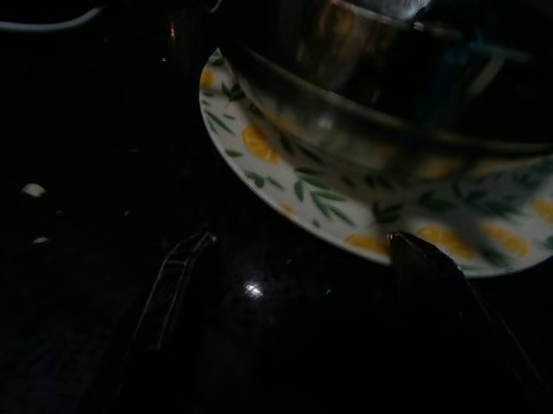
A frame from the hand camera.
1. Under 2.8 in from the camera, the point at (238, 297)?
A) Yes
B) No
B
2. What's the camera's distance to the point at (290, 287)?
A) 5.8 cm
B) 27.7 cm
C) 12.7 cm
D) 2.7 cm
C
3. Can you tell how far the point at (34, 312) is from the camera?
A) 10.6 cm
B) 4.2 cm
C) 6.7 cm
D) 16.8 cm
A
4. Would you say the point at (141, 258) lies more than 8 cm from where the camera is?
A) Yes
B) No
A
